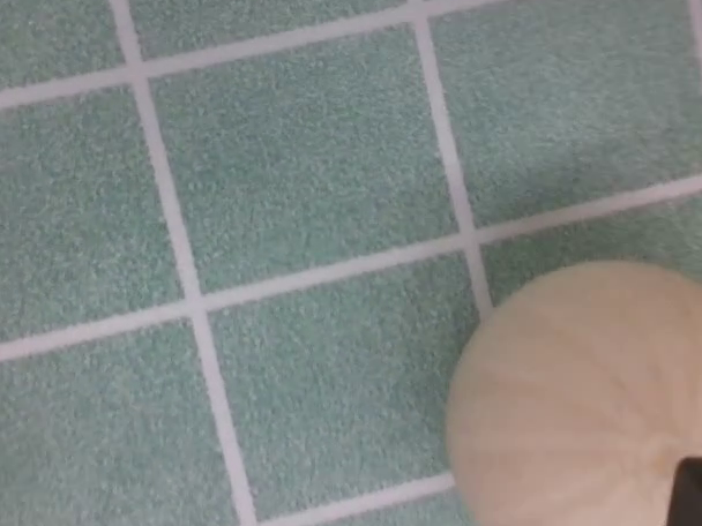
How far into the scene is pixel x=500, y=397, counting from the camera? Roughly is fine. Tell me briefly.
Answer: Maybe 0.16 meters.
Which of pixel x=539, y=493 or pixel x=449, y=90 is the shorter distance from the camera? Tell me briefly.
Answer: Pixel x=539, y=493 is closer.
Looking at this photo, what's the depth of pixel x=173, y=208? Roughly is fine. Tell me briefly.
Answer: The depth is 0.17 meters.
